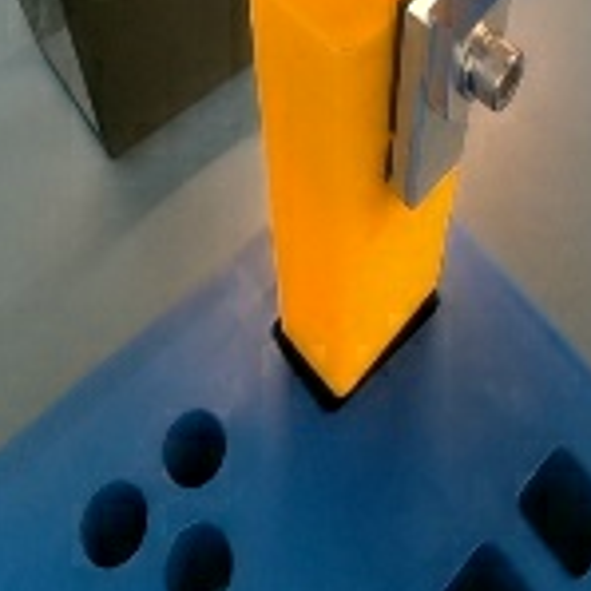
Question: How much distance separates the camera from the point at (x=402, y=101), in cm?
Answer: About 12.5 cm.

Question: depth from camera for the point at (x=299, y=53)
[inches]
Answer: The point at (x=299, y=53) sits about 4.8 in away.

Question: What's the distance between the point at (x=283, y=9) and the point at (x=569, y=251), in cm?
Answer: They're about 20.0 cm apart.

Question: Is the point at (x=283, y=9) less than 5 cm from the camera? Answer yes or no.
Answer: no

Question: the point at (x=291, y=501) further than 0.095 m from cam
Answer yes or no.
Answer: yes

